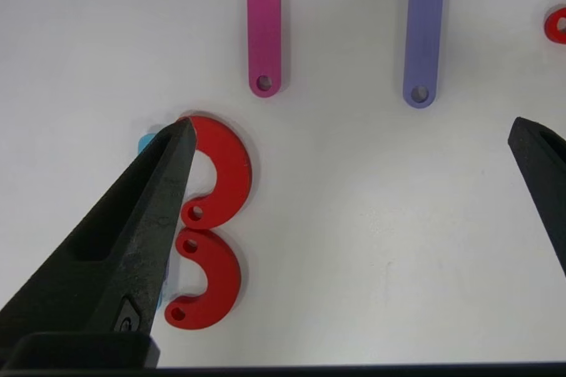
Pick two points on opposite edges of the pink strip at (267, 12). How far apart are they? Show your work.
True size ≈ 1.8 cm
Opposite edges: (247, 12), (280, 12)
Apparent size = 280 - 247 = 33 px
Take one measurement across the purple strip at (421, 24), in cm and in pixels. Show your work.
True size ≈ 1.8 cm
Opposite edges: (407, 24), (440, 26)
Apparent size = sqrt((440 - 407)^2 + (26 - 24)^2) = 33 px
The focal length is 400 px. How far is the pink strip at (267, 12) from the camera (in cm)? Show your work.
Depth = focal length * true size / apparent size = 400 * 1.8 / 33 = 21.8 cm
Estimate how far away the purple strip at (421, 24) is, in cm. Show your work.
Depth = focal length * true size / apparent size = 400 * 1.8 / 33 = 21.8 cm
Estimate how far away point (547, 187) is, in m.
0.102
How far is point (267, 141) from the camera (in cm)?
24.7
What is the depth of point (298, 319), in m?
0.268
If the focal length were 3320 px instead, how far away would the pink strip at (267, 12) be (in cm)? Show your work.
Depth = focal length * true size / apparent size = 3320 * 1.8 / 33 = 181.1 cm
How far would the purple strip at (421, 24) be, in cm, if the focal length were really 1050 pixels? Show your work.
Depth = focal length * true size / apparent size = 1050 * 1.8 / 33 = 57.3 cm
